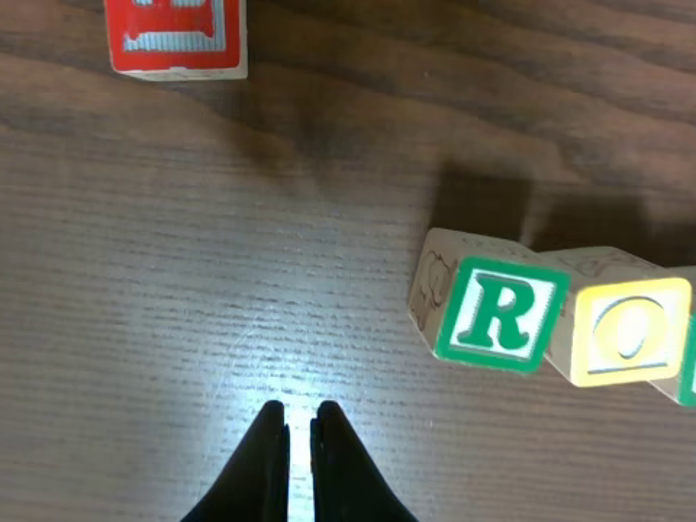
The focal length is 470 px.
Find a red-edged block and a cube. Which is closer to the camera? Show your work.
Red-edged block: pixel (179, 38), depth ≈ 10.2 cm
Cube: pixel (619, 334), depth ≈ 12.4 cm
Depths: 10.2 < 12.4
Answer: red-edged block
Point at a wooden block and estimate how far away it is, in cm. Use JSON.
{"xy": [485, 296], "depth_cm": 12.1}
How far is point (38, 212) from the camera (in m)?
0.143
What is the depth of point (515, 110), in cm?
13.6
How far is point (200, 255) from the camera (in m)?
0.148
